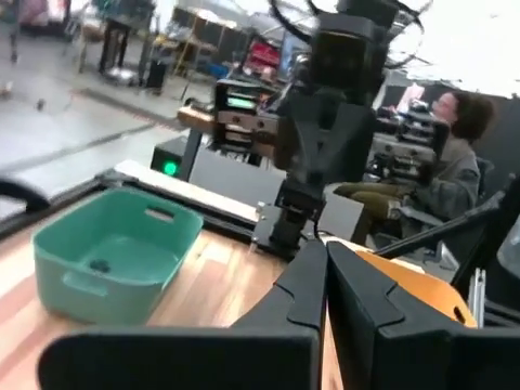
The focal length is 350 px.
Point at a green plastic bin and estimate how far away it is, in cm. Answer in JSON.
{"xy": [68, 238], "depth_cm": 42.9}
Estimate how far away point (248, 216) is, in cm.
76.6
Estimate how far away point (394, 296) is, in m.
0.069
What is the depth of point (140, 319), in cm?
39.4
